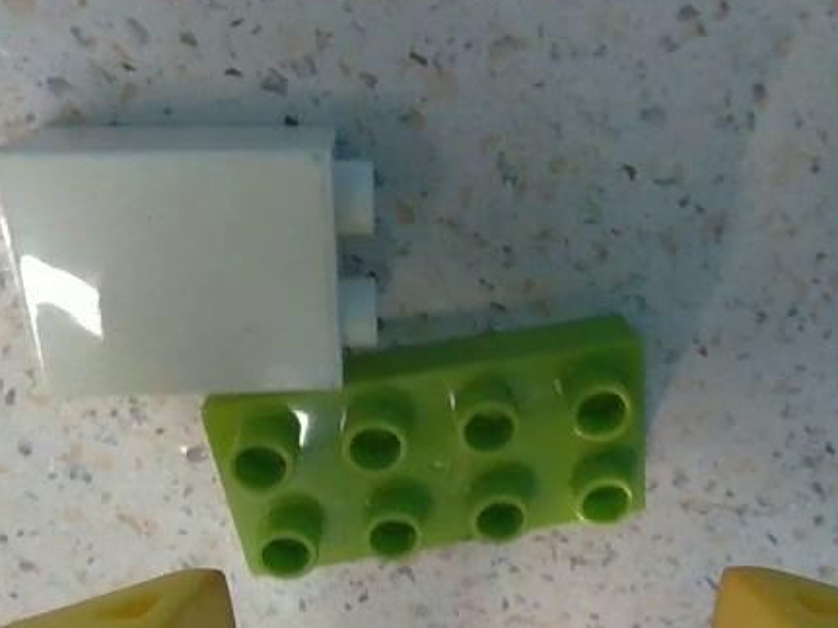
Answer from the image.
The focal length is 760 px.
If some code reports x(the white brick at pixel (x=168, y=259)) > x(the green brick at pixel (x=440, y=473)) for this photo, which way across the image, right or left, does its x-axis run?
=> left
Asked to hand over the right-hand one of the two as seen in the picture, which would you give, the white brick at pixel (x=168, y=259) or the green brick at pixel (x=440, y=473)?
=> the green brick
